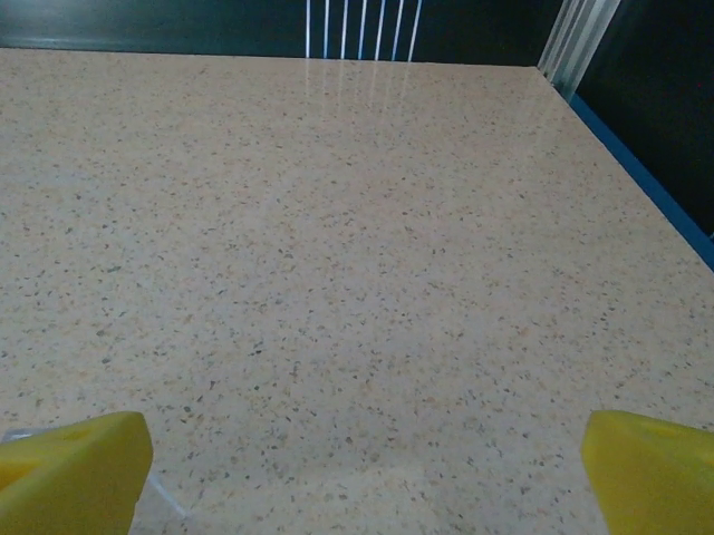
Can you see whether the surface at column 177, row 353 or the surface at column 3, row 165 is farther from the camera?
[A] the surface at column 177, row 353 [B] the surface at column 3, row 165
[B]
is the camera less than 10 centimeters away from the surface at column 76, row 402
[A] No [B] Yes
[A]
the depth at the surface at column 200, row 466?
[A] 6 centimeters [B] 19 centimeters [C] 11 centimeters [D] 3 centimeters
[B]
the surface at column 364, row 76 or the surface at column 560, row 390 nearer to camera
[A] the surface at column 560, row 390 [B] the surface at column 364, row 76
[A]
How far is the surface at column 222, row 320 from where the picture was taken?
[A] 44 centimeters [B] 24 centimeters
[B]
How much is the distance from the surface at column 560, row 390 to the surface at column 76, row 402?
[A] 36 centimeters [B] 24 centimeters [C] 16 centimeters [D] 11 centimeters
[B]
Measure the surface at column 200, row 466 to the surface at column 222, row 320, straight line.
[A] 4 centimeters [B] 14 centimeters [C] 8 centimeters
[C]
